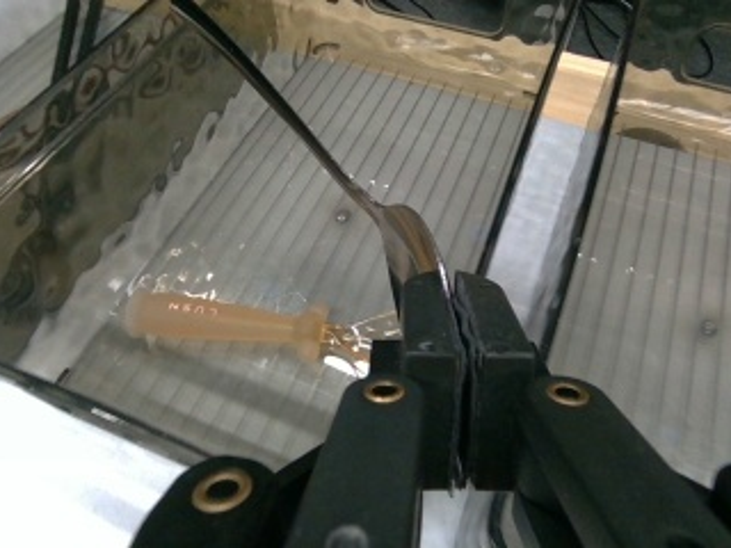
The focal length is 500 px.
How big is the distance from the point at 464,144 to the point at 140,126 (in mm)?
158

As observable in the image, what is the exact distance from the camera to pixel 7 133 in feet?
0.591

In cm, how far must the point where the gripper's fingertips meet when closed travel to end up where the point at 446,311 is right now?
2.1

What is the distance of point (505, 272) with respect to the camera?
0.731ft

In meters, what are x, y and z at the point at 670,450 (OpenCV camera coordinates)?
(0.118, 0.068, 0.183)

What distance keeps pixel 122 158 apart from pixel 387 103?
0.144m

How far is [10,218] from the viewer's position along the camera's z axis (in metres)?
0.185

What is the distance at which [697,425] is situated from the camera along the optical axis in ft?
0.614

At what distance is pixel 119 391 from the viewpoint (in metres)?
0.208

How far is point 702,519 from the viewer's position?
0.047m

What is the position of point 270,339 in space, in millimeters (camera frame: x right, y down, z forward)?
(-40, 28, 213)

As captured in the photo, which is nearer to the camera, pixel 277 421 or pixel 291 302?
pixel 277 421

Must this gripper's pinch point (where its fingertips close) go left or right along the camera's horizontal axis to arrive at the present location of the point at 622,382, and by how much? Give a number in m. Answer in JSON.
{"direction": "right", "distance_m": 0.090}

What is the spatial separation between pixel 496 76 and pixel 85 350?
0.828 feet

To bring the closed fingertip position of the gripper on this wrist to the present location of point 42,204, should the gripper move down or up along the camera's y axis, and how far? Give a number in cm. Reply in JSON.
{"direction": "up", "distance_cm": 3.5}

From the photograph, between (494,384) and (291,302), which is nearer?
(494,384)

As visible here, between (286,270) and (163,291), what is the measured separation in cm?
5.6

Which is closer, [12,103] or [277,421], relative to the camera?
[277,421]

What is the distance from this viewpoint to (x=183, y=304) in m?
0.223

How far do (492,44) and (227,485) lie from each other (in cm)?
27.8

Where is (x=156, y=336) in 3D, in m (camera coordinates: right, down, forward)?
(-0.090, 0.027, 0.219)

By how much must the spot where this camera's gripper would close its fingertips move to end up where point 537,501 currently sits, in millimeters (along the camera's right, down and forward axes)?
(9, 24, -42)

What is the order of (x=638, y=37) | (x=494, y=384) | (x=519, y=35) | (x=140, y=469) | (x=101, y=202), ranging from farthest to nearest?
1. (x=519, y=35)
2. (x=638, y=37)
3. (x=101, y=202)
4. (x=140, y=469)
5. (x=494, y=384)

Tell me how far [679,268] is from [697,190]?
5.4 cm

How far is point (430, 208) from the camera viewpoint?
9.65 inches

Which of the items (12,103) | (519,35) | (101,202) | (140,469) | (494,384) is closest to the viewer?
(494,384)

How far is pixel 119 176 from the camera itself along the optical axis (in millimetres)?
221
